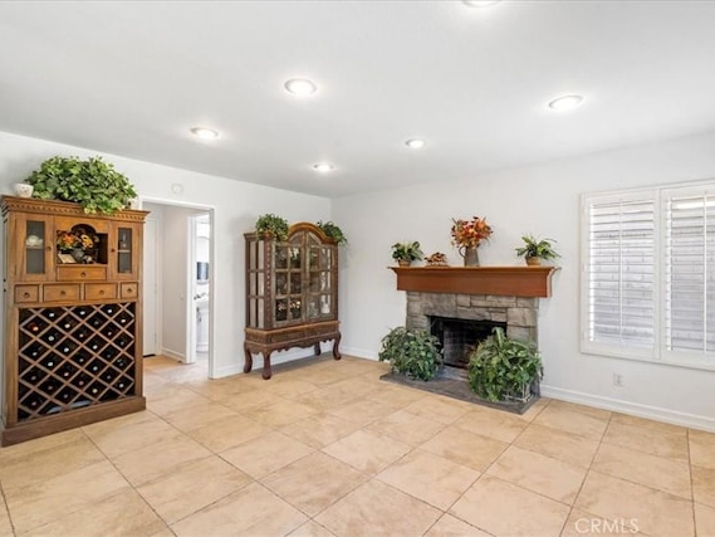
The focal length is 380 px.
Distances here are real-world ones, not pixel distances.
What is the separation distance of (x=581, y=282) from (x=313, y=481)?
302 cm

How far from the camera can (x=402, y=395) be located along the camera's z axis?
4.00m

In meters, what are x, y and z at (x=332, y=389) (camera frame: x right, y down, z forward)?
(-0.27, 1.33, 4.22)

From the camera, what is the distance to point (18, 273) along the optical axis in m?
3.01

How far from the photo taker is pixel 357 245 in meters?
5.71

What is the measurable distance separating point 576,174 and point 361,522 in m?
3.55

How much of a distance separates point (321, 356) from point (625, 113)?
4579mm

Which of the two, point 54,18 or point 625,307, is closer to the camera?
point 54,18

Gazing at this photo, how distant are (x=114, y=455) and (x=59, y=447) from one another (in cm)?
51

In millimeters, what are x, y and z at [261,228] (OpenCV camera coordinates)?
(-1140, -483, 4629)

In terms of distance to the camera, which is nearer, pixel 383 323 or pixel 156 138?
pixel 156 138

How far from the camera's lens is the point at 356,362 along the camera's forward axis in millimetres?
5347

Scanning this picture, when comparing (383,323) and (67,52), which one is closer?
(67,52)

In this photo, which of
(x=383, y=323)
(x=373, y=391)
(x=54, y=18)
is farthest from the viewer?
(x=383, y=323)

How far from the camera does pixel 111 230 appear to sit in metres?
3.45

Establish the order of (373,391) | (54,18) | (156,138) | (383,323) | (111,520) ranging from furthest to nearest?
(383,323), (373,391), (156,138), (111,520), (54,18)

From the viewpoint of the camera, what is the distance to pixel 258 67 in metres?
2.12

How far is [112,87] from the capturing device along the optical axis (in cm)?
237

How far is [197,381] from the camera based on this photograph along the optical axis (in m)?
4.56

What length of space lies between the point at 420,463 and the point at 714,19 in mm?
2865

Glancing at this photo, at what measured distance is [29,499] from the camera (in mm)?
2265

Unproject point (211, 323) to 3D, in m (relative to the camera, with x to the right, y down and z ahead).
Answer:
(-1.76, 0.67, 4.70)

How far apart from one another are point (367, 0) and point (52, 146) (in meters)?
3.27
